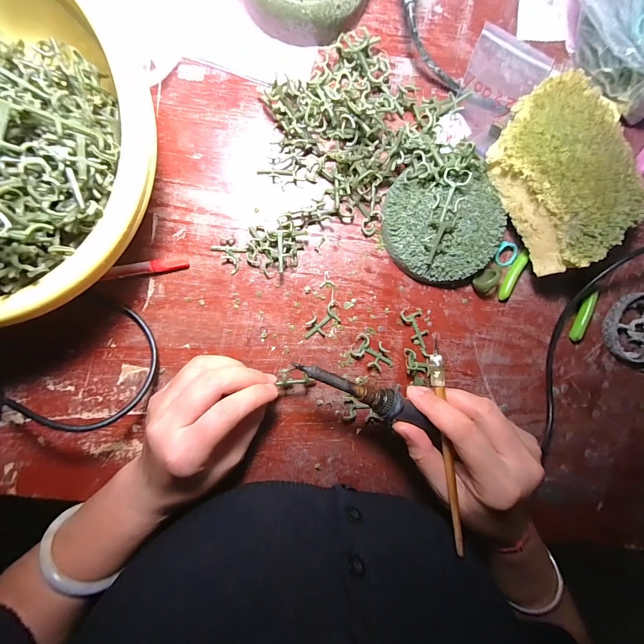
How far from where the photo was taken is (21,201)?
0.565ft

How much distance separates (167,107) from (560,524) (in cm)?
54.9

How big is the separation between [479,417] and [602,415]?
21.7cm

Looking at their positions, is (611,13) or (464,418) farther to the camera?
(611,13)

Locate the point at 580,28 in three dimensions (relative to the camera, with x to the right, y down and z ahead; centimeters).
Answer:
(22.2, -25.2, 27.5)

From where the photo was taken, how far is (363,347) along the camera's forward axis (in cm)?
29.0

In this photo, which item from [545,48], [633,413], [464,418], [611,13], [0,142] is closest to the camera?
[0,142]

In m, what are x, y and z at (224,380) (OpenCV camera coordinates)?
(-0.068, 0.041, 0.223)

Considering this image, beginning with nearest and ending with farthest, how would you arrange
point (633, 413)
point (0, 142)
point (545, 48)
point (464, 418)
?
point (0, 142), point (464, 418), point (545, 48), point (633, 413)

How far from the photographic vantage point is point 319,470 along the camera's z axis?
0.992 feet

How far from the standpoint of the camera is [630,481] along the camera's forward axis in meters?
0.351

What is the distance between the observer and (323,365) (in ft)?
0.956

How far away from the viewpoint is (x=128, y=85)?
0.595ft

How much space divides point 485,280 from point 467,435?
143mm

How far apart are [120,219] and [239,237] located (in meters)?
0.098

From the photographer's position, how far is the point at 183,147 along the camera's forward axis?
259 mm

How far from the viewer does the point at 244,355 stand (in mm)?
283

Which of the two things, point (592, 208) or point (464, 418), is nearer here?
point (464, 418)

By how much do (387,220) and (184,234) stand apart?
17.1cm

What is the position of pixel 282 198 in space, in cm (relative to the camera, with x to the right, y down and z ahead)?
(-3.4, -10.6, 27.4)

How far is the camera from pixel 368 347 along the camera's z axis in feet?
0.962

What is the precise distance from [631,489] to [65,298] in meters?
0.556

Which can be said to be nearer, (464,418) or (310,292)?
(464,418)
